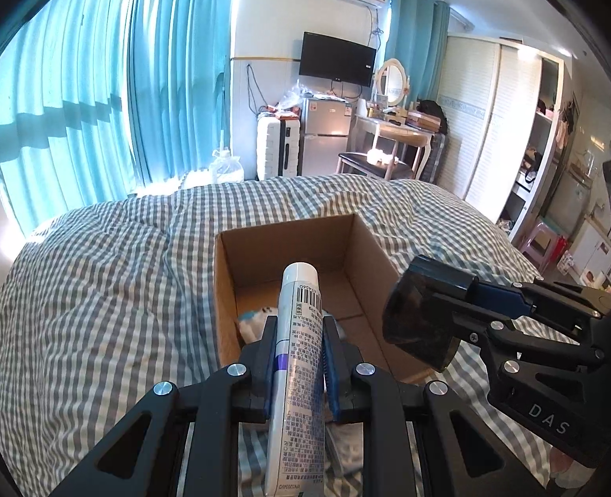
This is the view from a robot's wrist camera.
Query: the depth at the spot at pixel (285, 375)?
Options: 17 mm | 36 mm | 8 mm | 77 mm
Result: 77 mm
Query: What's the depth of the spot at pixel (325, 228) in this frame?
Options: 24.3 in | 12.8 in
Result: 12.8 in
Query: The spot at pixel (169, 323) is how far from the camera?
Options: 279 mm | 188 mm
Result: 279 mm
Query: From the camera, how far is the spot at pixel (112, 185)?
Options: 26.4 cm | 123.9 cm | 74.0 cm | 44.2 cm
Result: 123.9 cm
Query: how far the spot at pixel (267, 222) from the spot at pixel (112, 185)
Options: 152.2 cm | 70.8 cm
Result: 152.2 cm
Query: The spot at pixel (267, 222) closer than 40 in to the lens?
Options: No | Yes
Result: Yes
